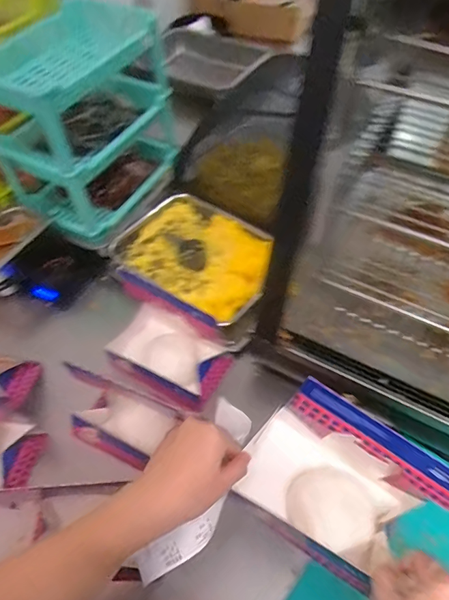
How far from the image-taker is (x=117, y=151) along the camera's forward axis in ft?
2.737

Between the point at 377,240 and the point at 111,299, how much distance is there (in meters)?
0.506

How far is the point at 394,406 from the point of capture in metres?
0.584

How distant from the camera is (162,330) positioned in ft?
2.325

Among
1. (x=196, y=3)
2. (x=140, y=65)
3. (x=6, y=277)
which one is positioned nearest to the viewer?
(x=6, y=277)

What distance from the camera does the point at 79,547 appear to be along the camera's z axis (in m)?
0.373

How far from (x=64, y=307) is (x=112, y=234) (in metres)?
0.170

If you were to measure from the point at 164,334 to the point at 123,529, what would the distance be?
36.0cm

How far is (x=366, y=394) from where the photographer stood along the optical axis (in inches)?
23.39

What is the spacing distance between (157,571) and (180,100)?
0.833 meters

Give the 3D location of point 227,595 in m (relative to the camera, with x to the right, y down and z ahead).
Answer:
(0.004, 0.432, 0.642)

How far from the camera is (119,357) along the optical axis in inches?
28.02

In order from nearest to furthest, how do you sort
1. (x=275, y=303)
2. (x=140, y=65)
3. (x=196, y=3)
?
1. (x=275, y=303)
2. (x=140, y=65)
3. (x=196, y=3)

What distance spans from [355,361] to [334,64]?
1.141ft

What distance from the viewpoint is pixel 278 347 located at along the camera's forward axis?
606 mm

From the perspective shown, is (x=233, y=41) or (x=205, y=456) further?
(x=233, y=41)

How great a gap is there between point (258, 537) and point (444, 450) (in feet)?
0.973

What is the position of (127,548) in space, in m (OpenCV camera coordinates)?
(-0.083, 0.214, 0.379)

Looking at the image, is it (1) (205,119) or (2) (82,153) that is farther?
(1) (205,119)

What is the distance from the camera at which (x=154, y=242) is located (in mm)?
883

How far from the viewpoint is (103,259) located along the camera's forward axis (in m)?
0.840

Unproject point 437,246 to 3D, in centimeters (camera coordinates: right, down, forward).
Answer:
(34.0, -8.6, 70.1)
